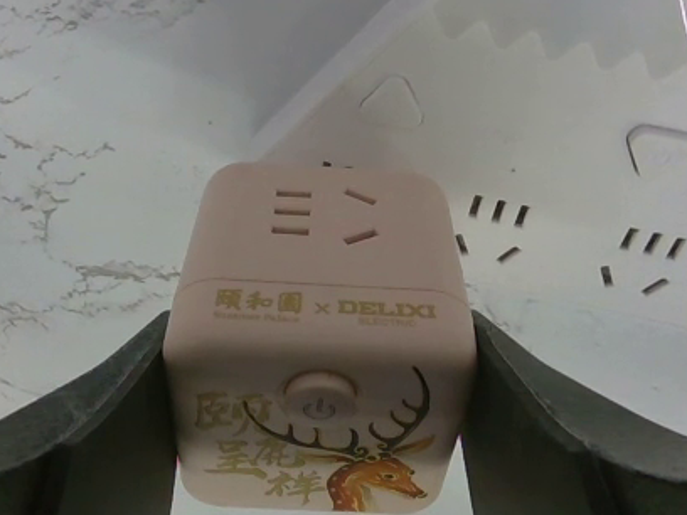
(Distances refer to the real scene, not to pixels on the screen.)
straight-line distance the point at (255,211) to the point at (0,209): 15.5cm.
range to the point at (665,34): 14.7cm.
range the point at (194,254) to the point at (140,369): 2.7cm.
direct distance the point at (165,150)–the point at (229,456): 12.7cm.
